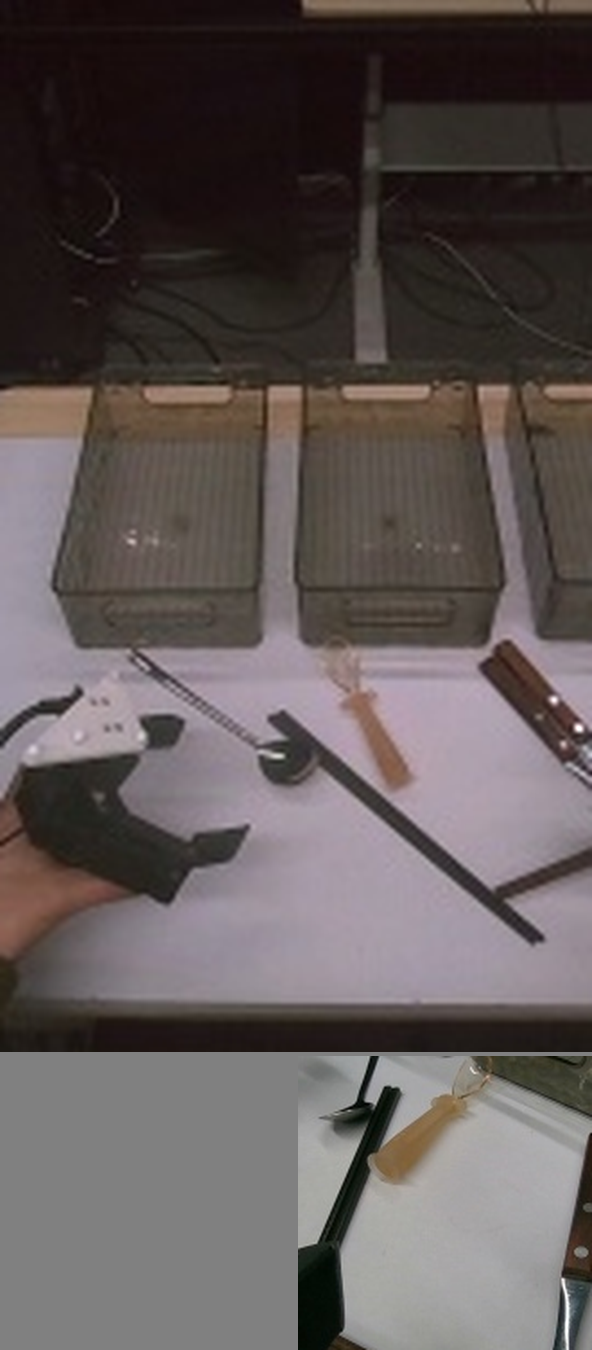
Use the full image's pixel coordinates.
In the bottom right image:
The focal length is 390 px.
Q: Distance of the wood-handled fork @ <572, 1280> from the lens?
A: Approximately 154mm
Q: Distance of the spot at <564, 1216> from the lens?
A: Approximately 186mm
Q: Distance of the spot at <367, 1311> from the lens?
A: Approximately 171mm
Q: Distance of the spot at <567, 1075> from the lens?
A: Approximately 234mm
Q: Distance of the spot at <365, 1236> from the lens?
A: Approximately 205mm
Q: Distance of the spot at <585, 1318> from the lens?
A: Approximately 145mm
